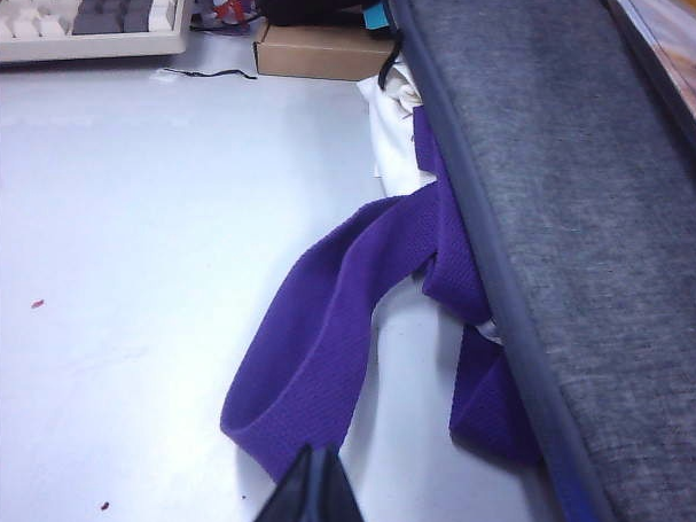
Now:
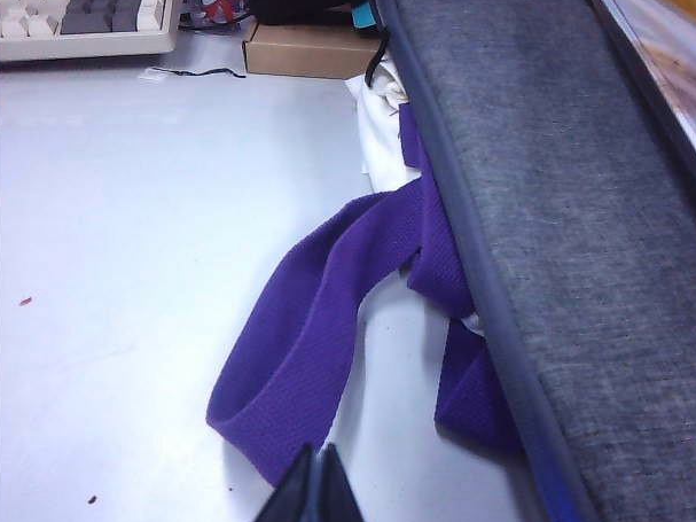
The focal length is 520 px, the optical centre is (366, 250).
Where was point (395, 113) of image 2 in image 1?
[408, 115]
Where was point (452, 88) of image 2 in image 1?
[468, 92]
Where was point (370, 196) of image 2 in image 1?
[384, 200]
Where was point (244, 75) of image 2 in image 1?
[255, 76]
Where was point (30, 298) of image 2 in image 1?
[42, 301]
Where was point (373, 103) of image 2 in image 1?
[385, 106]
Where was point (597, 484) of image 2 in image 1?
[622, 500]
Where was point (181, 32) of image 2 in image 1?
[193, 33]
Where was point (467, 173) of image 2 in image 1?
[484, 179]
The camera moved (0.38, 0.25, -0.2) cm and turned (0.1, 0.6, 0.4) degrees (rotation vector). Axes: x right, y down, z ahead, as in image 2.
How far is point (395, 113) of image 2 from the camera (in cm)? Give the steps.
In image 1: (408, 115)
Lens distortion: small
Without the rotation = (408, 115) rotated by (-0.1, -0.6, -0.4) degrees = (402, 116)
Shift in x = 402 - 395 = 7 px, too small to triangulate
Depth ~ 32.0 cm
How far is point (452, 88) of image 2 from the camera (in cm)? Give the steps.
In image 1: (468, 92)
Lens distortion: small
Without the rotation = (468, 92) rotated by (-0.1, -0.6, -0.4) degrees = (461, 93)
Shift in x = 461 - 452 = 9 px, too small to triangulate
Depth ~ 26.0 cm
